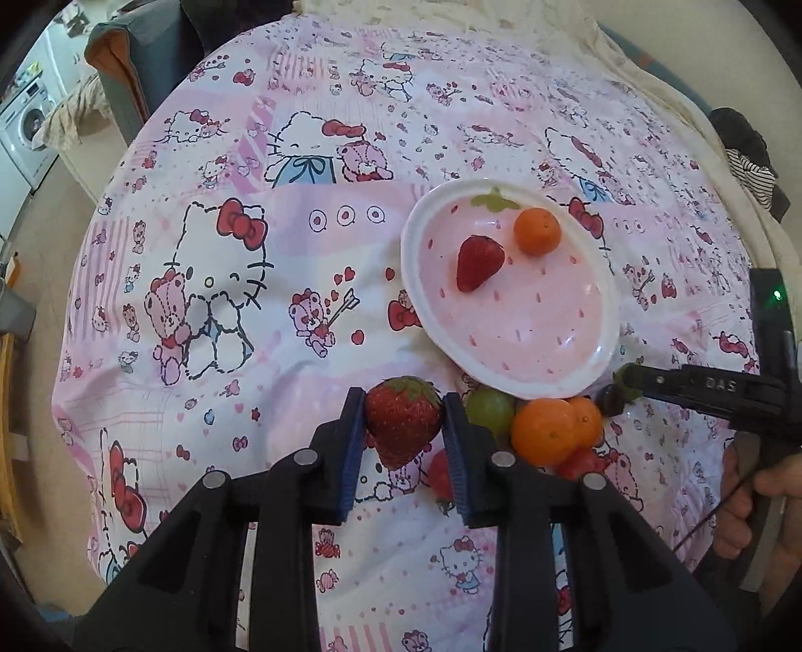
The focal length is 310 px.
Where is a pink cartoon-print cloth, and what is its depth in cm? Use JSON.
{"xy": [238, 286], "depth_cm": 18.8}
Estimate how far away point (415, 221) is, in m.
0.223
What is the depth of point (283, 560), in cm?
4.3
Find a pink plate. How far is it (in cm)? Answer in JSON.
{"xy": [539, 329], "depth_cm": 23.5}
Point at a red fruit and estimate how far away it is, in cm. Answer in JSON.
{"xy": [480, 259], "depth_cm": 22.0}
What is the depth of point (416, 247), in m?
0.221
